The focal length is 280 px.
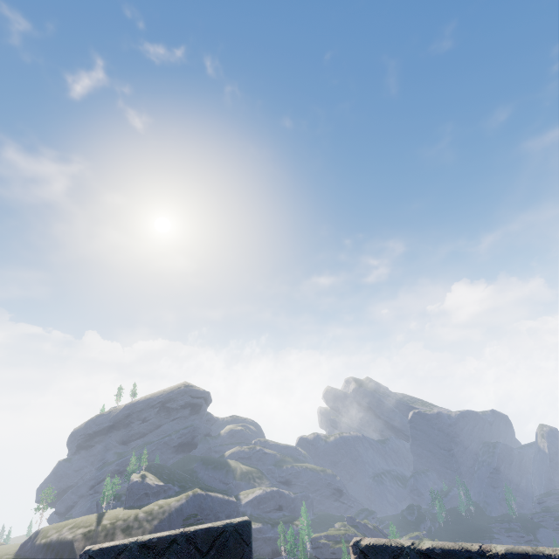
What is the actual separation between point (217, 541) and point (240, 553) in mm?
223

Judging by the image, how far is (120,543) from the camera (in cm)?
226

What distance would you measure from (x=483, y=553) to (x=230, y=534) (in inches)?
77.0

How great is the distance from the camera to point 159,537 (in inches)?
92.2

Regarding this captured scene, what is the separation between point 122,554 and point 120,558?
0.03m

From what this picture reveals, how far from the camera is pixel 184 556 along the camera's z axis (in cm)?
232

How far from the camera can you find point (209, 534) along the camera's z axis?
243 centimetres

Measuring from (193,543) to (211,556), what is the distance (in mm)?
189

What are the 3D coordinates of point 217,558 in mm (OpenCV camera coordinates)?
(-529, 2365, 2369)

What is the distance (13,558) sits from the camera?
79062 mm

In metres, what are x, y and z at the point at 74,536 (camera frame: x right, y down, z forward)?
(-57.34, 72.01, 78.25)

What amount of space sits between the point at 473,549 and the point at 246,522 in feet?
6.00

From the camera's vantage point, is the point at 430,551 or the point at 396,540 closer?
the point at 430,551

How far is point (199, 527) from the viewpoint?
8.06ft

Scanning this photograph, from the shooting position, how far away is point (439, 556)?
1.62 m

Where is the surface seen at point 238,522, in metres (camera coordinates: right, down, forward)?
(-0.38, 2.20, 2.53)

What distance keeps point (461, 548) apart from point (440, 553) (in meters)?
0.12

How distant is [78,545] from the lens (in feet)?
251

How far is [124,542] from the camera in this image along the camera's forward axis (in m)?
2.27
